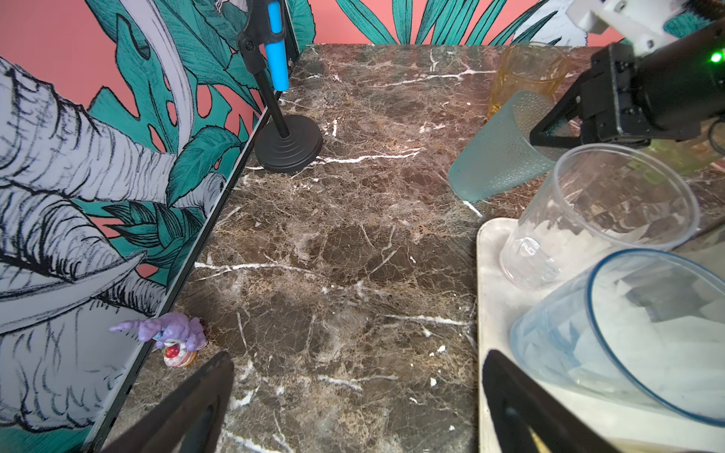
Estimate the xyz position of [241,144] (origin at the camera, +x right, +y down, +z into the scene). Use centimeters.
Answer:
(-22.4, -13.8, 50.7)

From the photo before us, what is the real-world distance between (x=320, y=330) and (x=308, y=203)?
167 millimetres

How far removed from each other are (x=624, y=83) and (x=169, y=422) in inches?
12.24

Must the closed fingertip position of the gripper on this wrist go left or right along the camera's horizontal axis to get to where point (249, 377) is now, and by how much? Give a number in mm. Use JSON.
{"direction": "left", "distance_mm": 113}

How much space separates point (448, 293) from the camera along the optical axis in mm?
294

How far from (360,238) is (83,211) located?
0.303 meters

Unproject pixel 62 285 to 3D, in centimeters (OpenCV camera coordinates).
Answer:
(-29.8, 6.4, 26.0)

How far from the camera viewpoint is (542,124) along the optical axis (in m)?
0.256

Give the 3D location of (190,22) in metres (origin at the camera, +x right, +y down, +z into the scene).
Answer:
(-0.233, -0.261, 0.361)

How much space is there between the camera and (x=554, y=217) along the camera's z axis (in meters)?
0.196

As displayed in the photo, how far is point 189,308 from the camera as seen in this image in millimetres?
319

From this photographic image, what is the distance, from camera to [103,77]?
0.880 ft

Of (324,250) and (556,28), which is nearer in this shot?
(324,250)

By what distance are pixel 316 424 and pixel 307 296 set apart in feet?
0.392

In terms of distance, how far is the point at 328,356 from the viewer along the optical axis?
0.277 meters

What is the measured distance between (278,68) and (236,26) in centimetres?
20.5

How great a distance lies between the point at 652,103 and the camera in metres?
0.184

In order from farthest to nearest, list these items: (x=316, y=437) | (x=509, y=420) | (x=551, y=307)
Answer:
(x=316, y=437) → (x=551, y=307) → (x=509, y=420)

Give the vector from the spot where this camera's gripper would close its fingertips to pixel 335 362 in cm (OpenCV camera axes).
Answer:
(-2.0, 9.3, 18.0)

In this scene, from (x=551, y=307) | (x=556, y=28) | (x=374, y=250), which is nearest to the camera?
(x=551, y=307)

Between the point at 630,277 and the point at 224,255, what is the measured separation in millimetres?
405

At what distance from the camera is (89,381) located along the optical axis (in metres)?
0.298

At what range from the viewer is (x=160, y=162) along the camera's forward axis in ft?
1.127

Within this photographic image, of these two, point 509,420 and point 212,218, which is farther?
point 212,218

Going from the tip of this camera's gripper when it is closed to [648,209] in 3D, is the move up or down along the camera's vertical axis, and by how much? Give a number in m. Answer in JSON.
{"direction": "up", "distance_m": 0.057}

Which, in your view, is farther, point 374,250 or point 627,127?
point 374,250

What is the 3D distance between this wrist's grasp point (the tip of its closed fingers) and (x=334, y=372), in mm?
203
